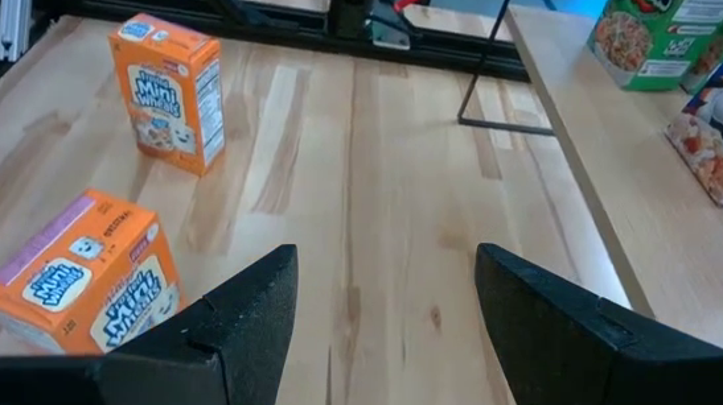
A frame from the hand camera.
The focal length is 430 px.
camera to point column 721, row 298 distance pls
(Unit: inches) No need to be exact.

8 inches, roughly.

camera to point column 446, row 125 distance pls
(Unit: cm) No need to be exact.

The depth is 52 centimetres.

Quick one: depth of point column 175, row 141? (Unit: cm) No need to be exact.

I'd estimate 38 centimetres.

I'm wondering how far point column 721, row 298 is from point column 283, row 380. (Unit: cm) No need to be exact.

Somewhere around 26 centimetres.

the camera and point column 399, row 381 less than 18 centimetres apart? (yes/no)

no

